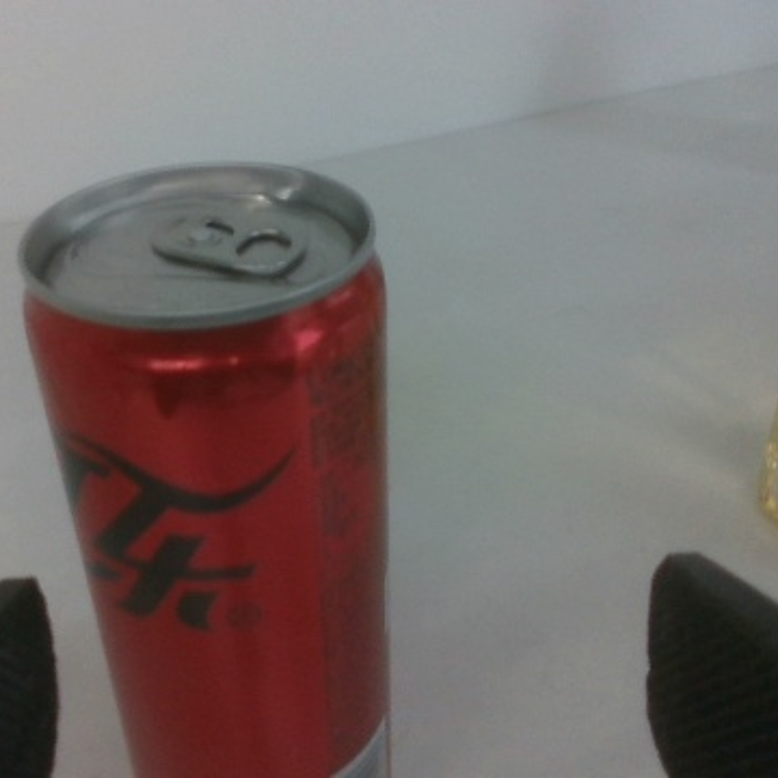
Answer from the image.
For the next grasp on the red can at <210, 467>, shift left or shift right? left
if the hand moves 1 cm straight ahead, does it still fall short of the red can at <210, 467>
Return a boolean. True
